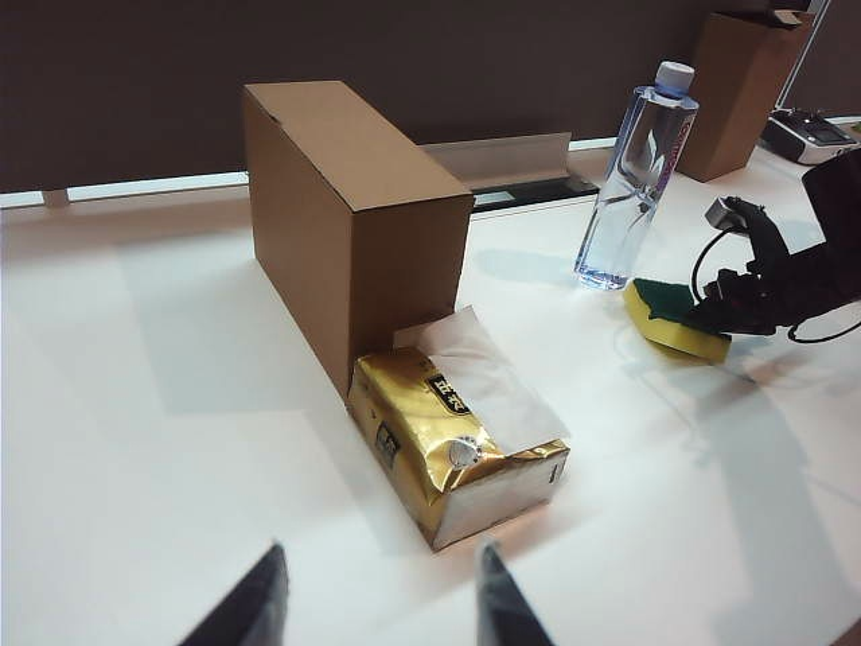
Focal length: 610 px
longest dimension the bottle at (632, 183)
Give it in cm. 23.4 centimetres
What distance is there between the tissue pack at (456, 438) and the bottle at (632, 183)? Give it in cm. 35.9 centimetres
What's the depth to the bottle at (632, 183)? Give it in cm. 61.1 centimetres
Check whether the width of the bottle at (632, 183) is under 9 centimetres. yes
